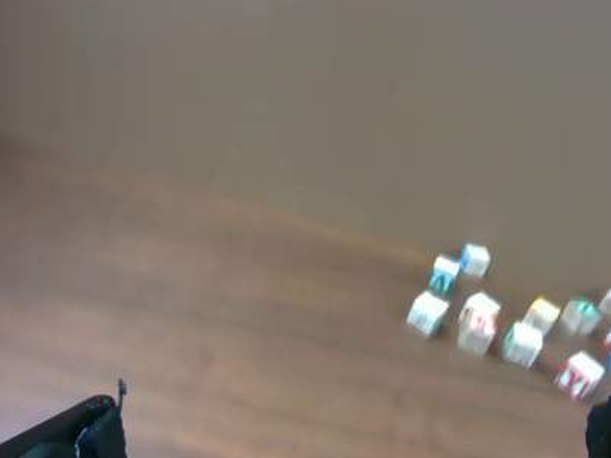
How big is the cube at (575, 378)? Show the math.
Physical size ≈ 4.6 cm
Edge pixels: (564, 390), (595, 359)
Size in pixels = √((595 - 564)² + (390 - 359)²) = 44 px
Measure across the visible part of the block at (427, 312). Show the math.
Physical size ≈ 4.1 cm
Edge pixels: (418, 330), (436, 297)
Size in pixels = √((436 - 418)² + (330 - 297)²) = 38 px
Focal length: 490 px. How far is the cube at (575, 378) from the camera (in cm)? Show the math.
Distance = focal length × physical size / size in pixels = 490 × 4.6 / 44 = 51.2 cm
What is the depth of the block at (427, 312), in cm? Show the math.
Distance = focal length × physical size / size in pixels = 490 × 4.1 / 38 = 52.9 cm
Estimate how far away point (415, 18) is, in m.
0.546
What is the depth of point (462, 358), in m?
0.511
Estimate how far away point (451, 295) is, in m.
0.609
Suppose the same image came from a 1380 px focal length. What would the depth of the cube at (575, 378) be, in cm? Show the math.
Distance = focal length × physical size / size in pixels = 1380 × 4.6 / 44 = 144.3 cm
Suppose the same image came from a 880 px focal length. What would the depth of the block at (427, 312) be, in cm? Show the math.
Distance = focal length × physical size / size in pixels = 880 × 4.1 / 38 = 94.9 cm
